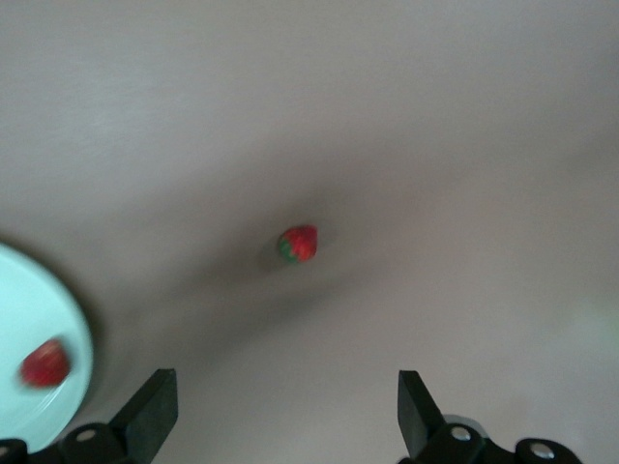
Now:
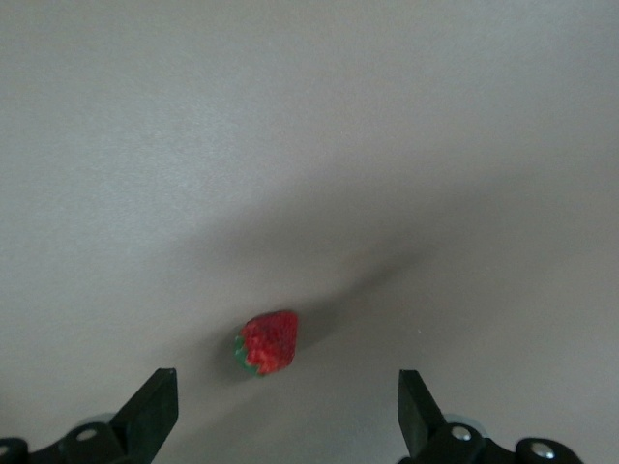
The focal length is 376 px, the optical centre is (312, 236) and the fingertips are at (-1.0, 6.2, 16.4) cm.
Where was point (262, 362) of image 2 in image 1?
[300, 254]
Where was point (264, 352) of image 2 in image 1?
[302, 247]
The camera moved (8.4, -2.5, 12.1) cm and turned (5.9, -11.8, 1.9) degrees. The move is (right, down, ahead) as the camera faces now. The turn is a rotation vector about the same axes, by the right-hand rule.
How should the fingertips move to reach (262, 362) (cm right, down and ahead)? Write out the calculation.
Match in image 1: (300, 254)
Lens distortion: small
With the camera's turn undone = (300, 254) rotated by (-5.9, 11.8, -1.9) degrees = (380, 293)
Disparity in x = 380 - 262 = 118 px
Pixels from centre = 380 - 312 = 68 px
Depth = (focal length * move right - pixels from centre * move ahead) / disparity = (376 * 8.4 - 68 * 12.1) / 118 = (3158.4 - 822.8) / 118 = 2335.6 / 118 = 19.8 cm
Right of the camera = (x - centre x) * depth / focal length = (262 - 312) * 19.8 / 376 = -2.6 cm
Down from the camera = (y - centre y) * depth / focal length = (362 - 236) * 19.8 / 376 = 6.6 cm
From the fingertips = (right, down, depth) - fingertips = (-2.6, 6.6, 19.8) - (-1.0, 6.2, 16.4) = (-1.6, 0.4, 3.4) cm
Would the fingertips close on that exact spot? no
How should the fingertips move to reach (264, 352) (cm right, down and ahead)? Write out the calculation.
Match in image 1: (302, 247)
Lens distortion: small
With the camera's turn undone = (302, 247) rotated by (-5.9, 11.8, -1.9) degrees = (382, 286)
Disparity in x = 382 - 264 = 118 px
Pixels from centre = 382 - 312 = 70 px
Depth = (focal length * move right - pixels from centre * move ahead) / disparity = (376 * 8.4 - 70 * 12.1) / 118 = (3158.4 - 847) / 118 = 2311.4 / 118 = 19.6 cm
Right of the camera = (x - centre x) * depth / focal length = (264 - 312) * 19.6 / 376 = -2.5 cm
Down from the camera = (y - centre y) * depth / focal length = (352 - 236) * 19.6 / 376 = 6.0 cm
From the fingertips = (right, down, depth) - fingertips = (-2.5, 6.0, 19.6) - (-1.0, 6.2, 16.4) = (-1.5, -0.2, 3.2) cm
Would the fingertips close on that exact spot? no
